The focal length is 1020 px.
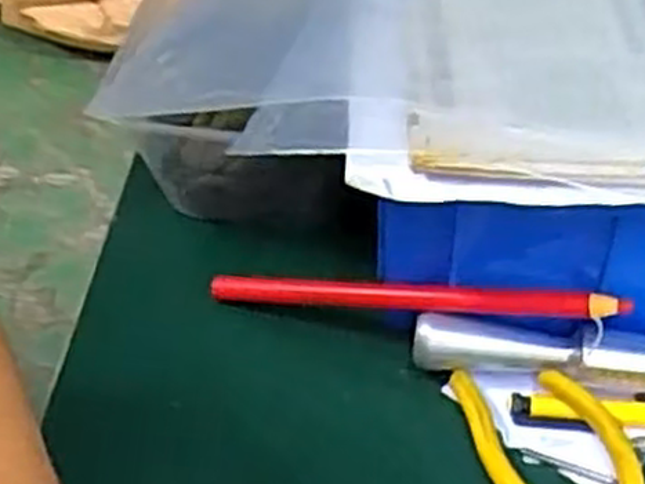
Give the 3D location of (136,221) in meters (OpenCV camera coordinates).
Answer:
(-0.077, -0.008, 0.436)

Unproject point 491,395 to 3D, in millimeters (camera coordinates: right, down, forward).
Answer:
(62, 56, 367)

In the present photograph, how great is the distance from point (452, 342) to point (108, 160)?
4.569 feet

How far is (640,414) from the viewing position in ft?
1.167

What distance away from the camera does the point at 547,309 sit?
1.148 feet

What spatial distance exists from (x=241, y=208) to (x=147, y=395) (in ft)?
0.308

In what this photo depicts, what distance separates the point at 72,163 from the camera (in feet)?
5.669

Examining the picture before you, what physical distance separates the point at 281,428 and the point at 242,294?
0.200 feet

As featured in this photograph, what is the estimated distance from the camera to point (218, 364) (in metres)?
0.391

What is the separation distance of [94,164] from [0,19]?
583mm

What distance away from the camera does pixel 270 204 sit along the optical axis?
1.392 feet

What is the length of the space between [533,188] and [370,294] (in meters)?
0.088

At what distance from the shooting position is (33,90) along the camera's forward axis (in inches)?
75.84

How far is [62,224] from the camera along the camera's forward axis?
160.1cm

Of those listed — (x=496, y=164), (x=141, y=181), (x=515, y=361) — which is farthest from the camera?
(x=141, y=181)

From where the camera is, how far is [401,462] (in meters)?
0.352

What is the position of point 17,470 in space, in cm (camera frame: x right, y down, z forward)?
(-7.5, 5.7, 25.9)

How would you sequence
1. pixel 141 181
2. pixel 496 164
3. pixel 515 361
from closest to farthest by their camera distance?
1. pixel 496 164
2. pixel 515 361
3. pixel 141 181

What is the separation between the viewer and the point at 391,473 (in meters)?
0.349

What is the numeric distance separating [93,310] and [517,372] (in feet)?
0.538

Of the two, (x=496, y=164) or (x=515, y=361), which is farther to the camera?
(x=515, y=361)
